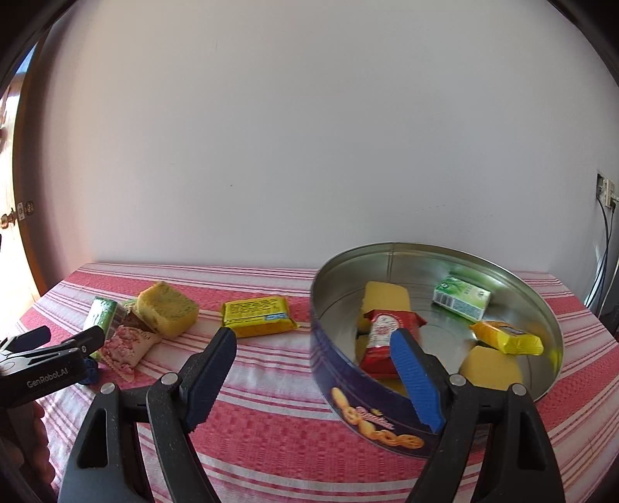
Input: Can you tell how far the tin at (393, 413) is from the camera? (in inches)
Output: about 4.3 in
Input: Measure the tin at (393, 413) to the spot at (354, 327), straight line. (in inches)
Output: about 5.6 in
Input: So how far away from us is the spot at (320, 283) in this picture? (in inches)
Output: about 9.3 in
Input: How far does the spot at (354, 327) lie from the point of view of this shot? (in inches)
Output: about 9.9 in
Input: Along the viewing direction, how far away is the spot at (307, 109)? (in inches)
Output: about 11.5 in
